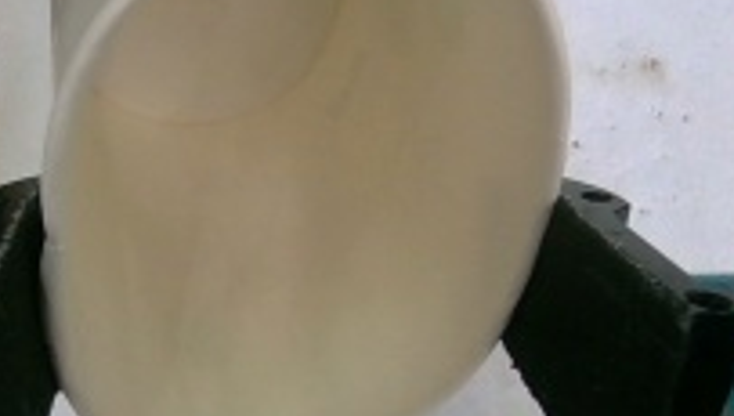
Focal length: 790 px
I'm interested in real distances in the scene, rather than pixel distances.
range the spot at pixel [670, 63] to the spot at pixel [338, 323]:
0.202 metres
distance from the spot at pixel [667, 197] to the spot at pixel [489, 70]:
0.182 metres
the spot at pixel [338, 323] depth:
0.120 metres
